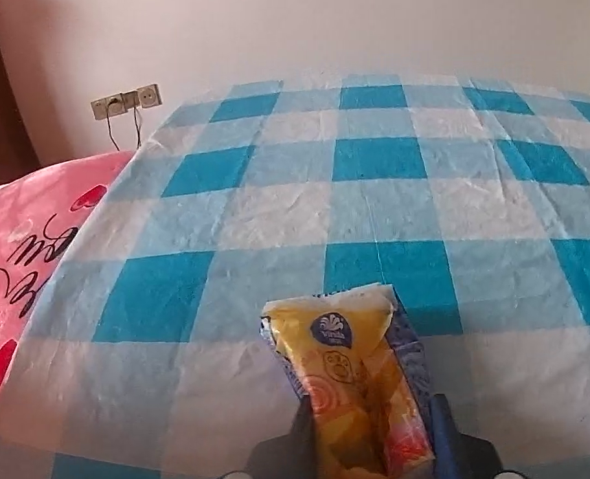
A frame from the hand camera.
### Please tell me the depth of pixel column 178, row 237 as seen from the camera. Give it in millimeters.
216 mm.

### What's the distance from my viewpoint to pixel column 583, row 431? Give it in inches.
3.9 in.

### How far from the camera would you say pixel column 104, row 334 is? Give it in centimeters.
17.2 cm.

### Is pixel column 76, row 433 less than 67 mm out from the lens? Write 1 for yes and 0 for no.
0

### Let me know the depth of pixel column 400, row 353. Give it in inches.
4.7 in.

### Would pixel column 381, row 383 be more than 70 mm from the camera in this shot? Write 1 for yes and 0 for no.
1

